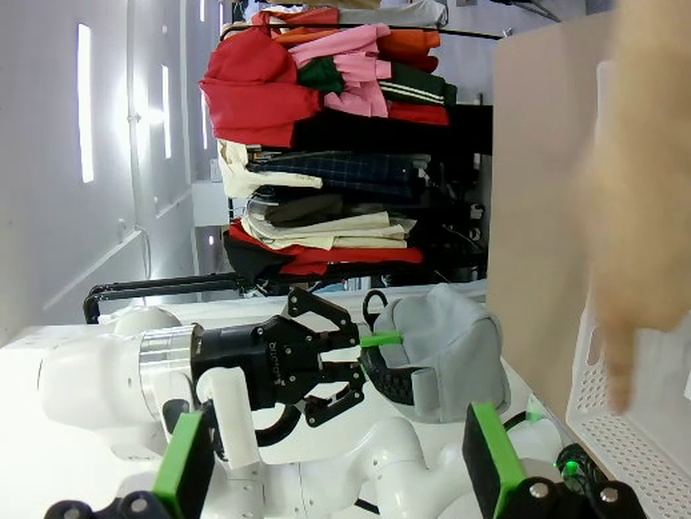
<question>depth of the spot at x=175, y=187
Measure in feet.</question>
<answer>16.2 feet</answer>
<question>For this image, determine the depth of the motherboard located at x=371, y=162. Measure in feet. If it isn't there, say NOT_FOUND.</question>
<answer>NOT_FOUND</answer>
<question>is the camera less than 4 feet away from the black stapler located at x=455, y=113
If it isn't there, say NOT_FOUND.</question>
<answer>NOT_FOUND</answer>
